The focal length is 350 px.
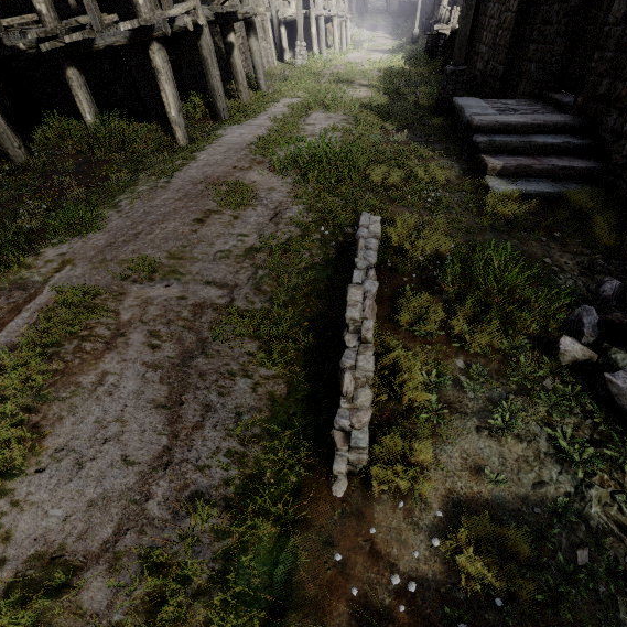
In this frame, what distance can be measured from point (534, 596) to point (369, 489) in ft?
4.30

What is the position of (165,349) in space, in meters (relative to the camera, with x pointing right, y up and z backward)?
(-1.64, -0.41, -3.96)

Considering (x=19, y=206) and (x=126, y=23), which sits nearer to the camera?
(x=19, y=206)

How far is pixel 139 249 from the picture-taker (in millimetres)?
5474

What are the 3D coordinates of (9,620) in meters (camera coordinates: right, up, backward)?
(-1.97, -2.00, -2.31)

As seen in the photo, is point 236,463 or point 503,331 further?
point 503,331

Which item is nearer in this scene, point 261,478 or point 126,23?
point 261,478

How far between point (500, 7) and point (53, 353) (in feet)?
56.1

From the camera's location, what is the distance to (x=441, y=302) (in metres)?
4.61

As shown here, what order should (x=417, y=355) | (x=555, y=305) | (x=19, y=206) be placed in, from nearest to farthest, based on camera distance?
(x=417, y=355) < (x=555, y=305) < (x=19, y=206)

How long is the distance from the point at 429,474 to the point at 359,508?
69 cm

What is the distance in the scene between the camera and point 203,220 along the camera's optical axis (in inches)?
240

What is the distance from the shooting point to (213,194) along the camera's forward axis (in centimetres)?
684

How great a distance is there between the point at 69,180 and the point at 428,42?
29509 millimetres

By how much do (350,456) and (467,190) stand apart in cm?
621

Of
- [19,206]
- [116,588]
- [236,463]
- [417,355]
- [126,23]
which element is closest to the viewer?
[116,588]

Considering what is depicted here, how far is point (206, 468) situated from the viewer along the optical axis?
2.98 m

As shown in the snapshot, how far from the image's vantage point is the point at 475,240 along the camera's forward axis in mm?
5383

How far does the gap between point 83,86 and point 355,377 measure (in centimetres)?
1090

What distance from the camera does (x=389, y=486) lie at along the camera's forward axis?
2979 millimetres

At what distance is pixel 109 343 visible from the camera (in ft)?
13.5

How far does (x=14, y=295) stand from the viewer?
4.81 metres

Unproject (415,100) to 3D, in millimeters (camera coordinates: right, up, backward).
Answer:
(3794, 7816, -13028)
